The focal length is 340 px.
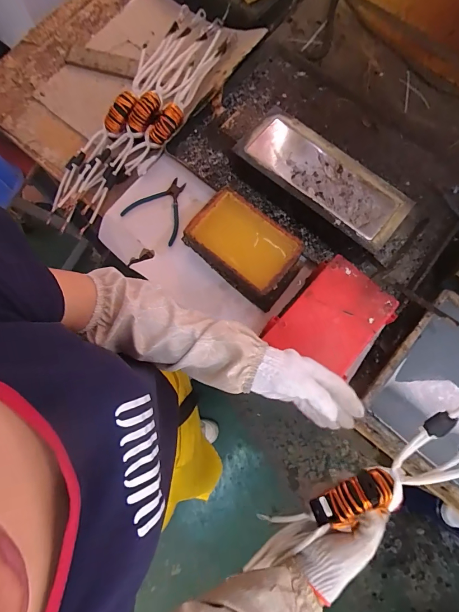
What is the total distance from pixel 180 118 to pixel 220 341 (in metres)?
0.563

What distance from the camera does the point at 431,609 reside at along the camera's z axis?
123.4 centimetres

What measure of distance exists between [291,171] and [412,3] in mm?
571

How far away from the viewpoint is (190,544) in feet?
4.071

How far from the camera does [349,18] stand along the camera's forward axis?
85.7 centimetres

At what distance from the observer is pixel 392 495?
38.8cm

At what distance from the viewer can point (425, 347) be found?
65.6cm

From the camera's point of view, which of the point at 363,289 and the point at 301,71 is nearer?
the point at 363,289

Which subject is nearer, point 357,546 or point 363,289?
point 357,546

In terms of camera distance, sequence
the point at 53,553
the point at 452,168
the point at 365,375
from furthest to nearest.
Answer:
the point at 452,168, the point at 365,375, the point at 53,553

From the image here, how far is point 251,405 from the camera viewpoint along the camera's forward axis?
1.395 metres

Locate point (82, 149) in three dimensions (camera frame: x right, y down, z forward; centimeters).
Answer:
(-32.7, -34.7, 76.1)

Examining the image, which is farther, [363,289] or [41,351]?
[363,289]

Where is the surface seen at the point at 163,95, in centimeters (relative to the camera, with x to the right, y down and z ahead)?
(-14.9, -47.1, 76.9)

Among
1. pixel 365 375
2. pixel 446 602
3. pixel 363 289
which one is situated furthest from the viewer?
pixel 446 602

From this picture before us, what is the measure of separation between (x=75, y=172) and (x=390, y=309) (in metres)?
0.711

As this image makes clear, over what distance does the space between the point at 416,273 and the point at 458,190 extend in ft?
0.684

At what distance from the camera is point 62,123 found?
2.659ft

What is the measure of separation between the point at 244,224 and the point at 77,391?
1.602ft

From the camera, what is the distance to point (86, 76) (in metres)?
0.859

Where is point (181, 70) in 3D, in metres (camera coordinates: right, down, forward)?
(-0.110, -0.534, 0.777)

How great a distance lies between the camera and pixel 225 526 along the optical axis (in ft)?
4.136

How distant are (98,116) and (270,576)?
98.7 centimetres
